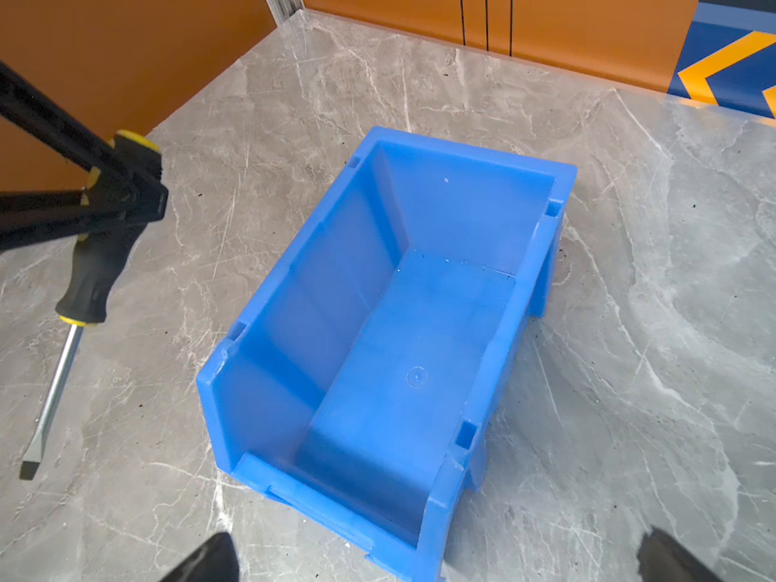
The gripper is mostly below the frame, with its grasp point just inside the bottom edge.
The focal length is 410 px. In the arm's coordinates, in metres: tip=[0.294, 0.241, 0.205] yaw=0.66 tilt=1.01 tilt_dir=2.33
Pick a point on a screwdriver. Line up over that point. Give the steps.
Screwdriver: pixel (99, 249)
Going straight down, the gripper lands at: (481, 568)
Gap right in the picture ≈ -0.151 m
Gap up in the picture ≈ 0.112 m
Picture right, in the arm's axes = (cos(yaw), sin(yaw)) = (cos(0.66), sin(0.66)) = (0.790, 0.613)
Picture up, in the arm's axes = (-sin(yaw), cos(yaw)) = (-0.613, 0.790)
Move = gap right × picture right + gap up × picture up = -0.151 × (0.790, 0.613) + 0.112 × (-0.613, 0.790) = (-0.188, -0.004) m
Goal = tip + move = (0.294, 0.241) + (-0.188, -0.004) = (0.106, 0.237) m
Length of the move = √((-0.188)² + (-0.004)²) = 0.188 m
Lined up already (within 0.02 m)? 0.188 ≥ 0.02, so no
